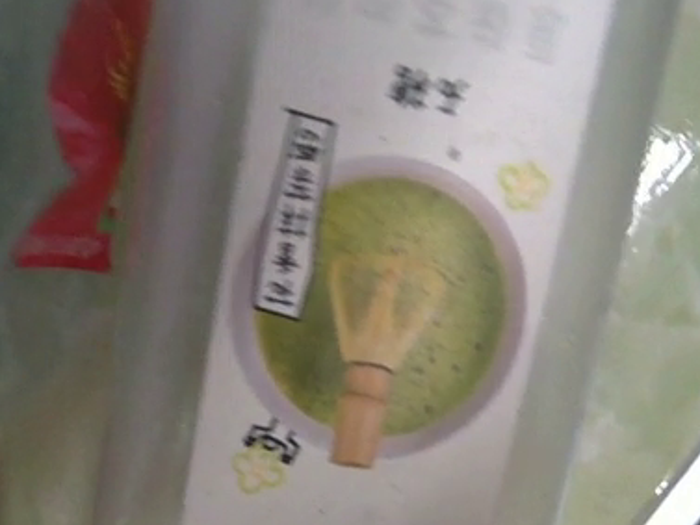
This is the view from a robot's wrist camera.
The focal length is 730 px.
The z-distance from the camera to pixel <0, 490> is 5 in.
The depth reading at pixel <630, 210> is 5 in.
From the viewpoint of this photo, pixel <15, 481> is 5 in away.
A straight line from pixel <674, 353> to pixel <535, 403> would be 1 in long.
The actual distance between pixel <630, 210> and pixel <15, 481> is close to 5 in.
